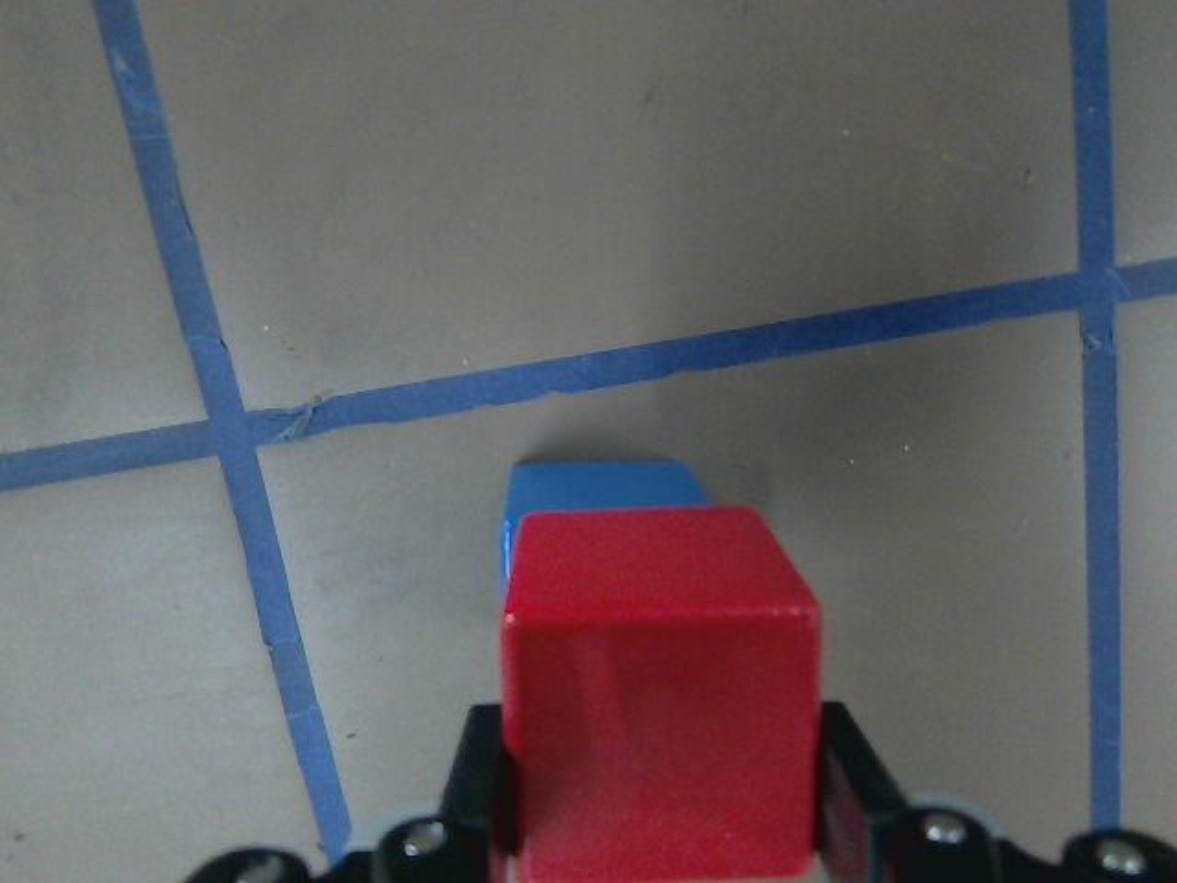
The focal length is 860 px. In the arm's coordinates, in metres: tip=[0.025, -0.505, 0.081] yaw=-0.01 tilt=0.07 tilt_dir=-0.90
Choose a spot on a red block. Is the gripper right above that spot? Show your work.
Red block: pixel (664, 626)
Going straight down, the gripper lands at: (655, 749)
Offset right in the picture ≈ 0.000 m
Offset up in the picture ≈ 0.033 m
Picture right, in the arm's axes = (cos(yaw), sin(yaw)) = (cos(-0.01), sin(-0.01)) = (1.000, -0.010)
Picture up, in the arm's axes = (-sin(yaw), cos(yaw)) = (0.010, 1.000)
Move = offset right · picture right + offset up · picture up = 0.000 · (1.000, -0.010) + 0.033 · (0.010, 1.000) = (0.000, 0.033) m
New position = tip + move = (0.025, -0.505) + (0.000, 0.033) = (0.025, -0.472) m
Distance to move = √(0.000² + 0.033²) = 0.033 m
Lined up (within 0.02 m)? 0.033 ≥ 0.02, so no
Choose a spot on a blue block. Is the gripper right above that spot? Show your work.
Blue block: pixel (615, 482)
Going straight down, the gripper lands at: (655, 749)
Offset right in the picture ≈ -0.002 m
Offset up in the picture ≈ 0.038 m
Picture right, in the arm's axes = (cos(yaw), sin(yaw)) = (cos(-0.01), sin(-0.01)) = (1.000, -0.010)
Picture up, in the arm's axes = (-sin(yaw), cos(yaw)) = (0.010, 1.000)
Move = offset right · picture right + offset up · picture up = -0.002 · (1.000, -0.010) + 0.038 · (0.010, 1.000) = (-0.002, 0.038) m
New position = tip + move = (0.025, -0.505) + (-0.002, 0.038) = (0.023, -0.467) m
Distance to move = √((-0.002)² + 0.038²) = 0.038 m
Lined up (within 0.02 m)? 0.038 ≥ 0.02, so no
